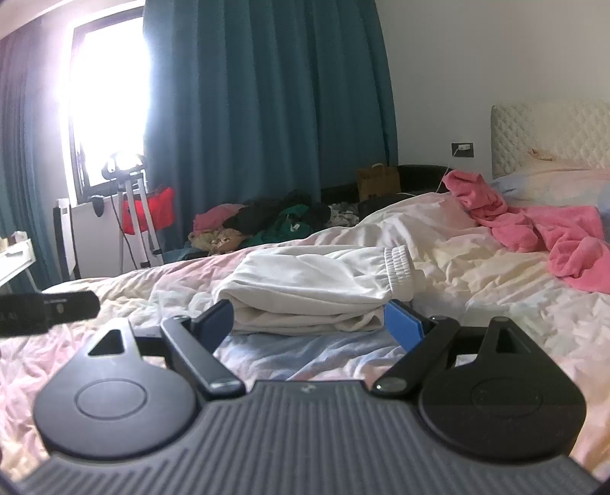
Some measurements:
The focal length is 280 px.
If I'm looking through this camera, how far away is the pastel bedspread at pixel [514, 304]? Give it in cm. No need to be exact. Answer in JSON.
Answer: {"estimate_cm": 39}
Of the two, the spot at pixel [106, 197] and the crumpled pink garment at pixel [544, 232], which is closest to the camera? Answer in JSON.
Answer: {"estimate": "crumpled pink garment at pixel [544, 232]"}
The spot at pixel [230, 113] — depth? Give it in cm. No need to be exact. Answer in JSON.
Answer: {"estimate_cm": 162}
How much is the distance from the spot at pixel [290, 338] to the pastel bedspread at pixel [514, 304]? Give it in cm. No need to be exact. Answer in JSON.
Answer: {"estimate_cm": 40}
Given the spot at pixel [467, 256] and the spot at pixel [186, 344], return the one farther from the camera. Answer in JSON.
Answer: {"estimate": "spot at pixel [467, 256]"}
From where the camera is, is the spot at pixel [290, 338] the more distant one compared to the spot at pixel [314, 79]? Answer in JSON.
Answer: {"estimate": false}
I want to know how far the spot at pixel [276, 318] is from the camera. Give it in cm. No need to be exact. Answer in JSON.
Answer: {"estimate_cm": 44}
